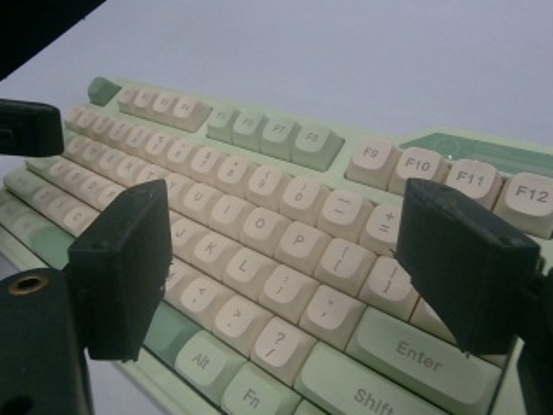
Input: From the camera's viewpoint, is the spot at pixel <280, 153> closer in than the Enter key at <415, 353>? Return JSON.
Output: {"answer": false}
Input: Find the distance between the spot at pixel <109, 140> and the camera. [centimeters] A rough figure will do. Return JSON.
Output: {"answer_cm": 23}
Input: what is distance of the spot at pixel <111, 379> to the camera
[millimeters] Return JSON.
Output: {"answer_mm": 169}
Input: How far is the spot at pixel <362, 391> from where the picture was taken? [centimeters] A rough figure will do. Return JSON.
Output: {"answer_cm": 11}
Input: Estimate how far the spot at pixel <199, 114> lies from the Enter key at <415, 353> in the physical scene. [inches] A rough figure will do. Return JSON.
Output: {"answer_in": 6}
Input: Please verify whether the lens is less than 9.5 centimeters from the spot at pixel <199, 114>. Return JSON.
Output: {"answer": false}
